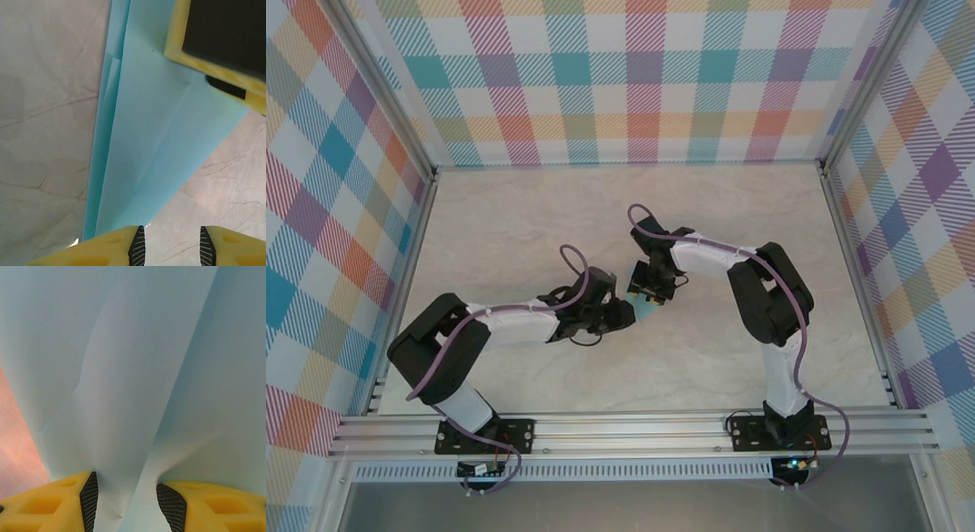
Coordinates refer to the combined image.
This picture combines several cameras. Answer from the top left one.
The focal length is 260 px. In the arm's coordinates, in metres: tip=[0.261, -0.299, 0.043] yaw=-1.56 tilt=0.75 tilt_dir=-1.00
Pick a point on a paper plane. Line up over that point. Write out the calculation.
Paper plane: pixel (147, 133)
Where the gripper would land: (134, 217)
Error right in the image ≈ 0.006 m
Error up in the image ≈ 0.036 m
Image right, in the arm's axes = (cos(yaw), sin(yaw)) = (cos(-1.56), sin(-1.56)) = (0.011, -1.000)
Image up, in the arm's axes = (-sin(yaw), cos(yaw)) = (1.000, 0.011)
Move = error right × image right + error up × image up = 0.006 × (0.011, -1.000) + 0.036 × (1.000, 0.011) = (0.036, -0.006) m
Target = tip + move = (0.261, -0.299) + (0.036, -0.006) = (0.297, -0.305) m
Length of the move = √(0.036² + (-0.006)²) = 0.036 m
Lined up to begin with (within 0.02 m)? 0.036 ≥ 0.02, so no
